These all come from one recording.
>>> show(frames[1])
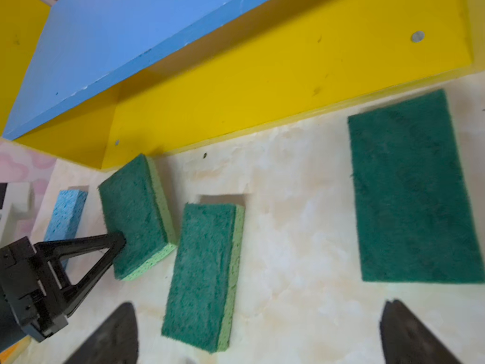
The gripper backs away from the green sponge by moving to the left.
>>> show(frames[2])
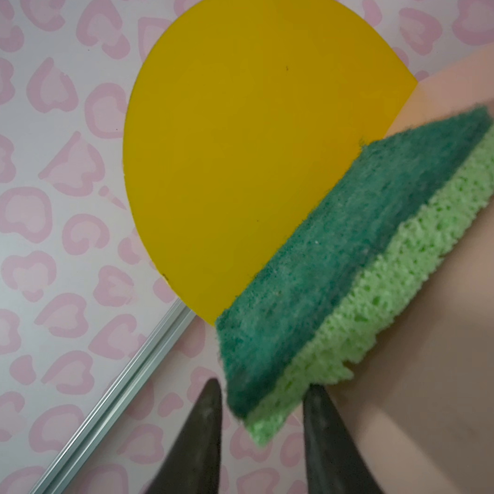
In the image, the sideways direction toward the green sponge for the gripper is right.
